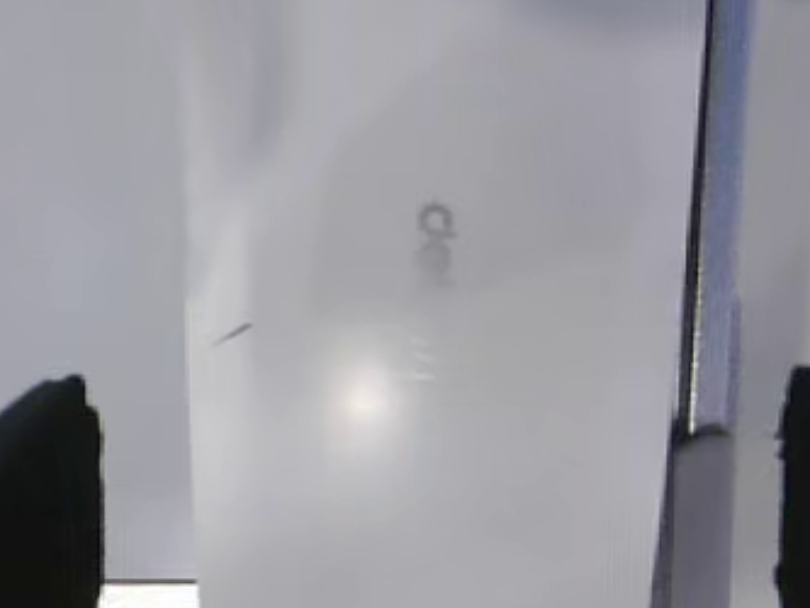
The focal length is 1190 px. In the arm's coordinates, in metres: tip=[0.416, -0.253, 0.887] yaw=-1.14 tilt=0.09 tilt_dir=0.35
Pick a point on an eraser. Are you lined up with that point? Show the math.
Eraser: pixel (439, 183)
Going straight down, the gripper lands at: (432, 346)
Gap right in the image: about 0.001 m
Gap up in the image: about 0.021 m
Image right, in the arm's axes = (cos(yaw), sin(yaw)) = (cos(-1.14), sin(-1.14)) = (0.418, -0.909)
Image up, in the arm's axes = (-sin(yaw), cos(yaw)) = (0.909, 0.418)
Move = gap right * image right + gap up * image up = 0.001 * (0.418, -0.909) + 0.021 * (0.909, 0.418) = (0.020, 0.008) m
Target = tip + move = (0.416, -0.253) + (0.020, 0.008) = (0.436, -0.245) m
Distance to move = sqrt(0.020^2 + 0.008^2) = 0.022 m
Lined up (within 0.02 m)? 0.022 >= 0.02, so no
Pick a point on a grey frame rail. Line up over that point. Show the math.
Grey frame rail: pixel (733, 27)
Going straight down, the gripper lands at: (432, 346)
Gap right in the image: about 0.044 m
Gap up in the image: about 0.031 m
Image right, in the arm's axes = (cos(yaw), sin(yaw)) = (cos(-1.14), sin(-1.14)) = (0.418, -0.909)
Image up, in the arm's axes = (-sin(yaw), cos(yaw)) = (0.909, 0.418)
Move = gap right * image right + gap up * image up = 0.044 * (0.418, -0.909) + 0.031 * (0.909, 0.418) = (0.047, -0.027) m
Target = tip + move = (0.416, -0.253) + (0.047, -0.027) = (0.463, -0.280) m
Distance to move = sqrt(0.047^2 + (-0.027)^2) = 0.054 m
Lined up to begin with (within 0.02 m)? 0.054 >= 0.02, so no
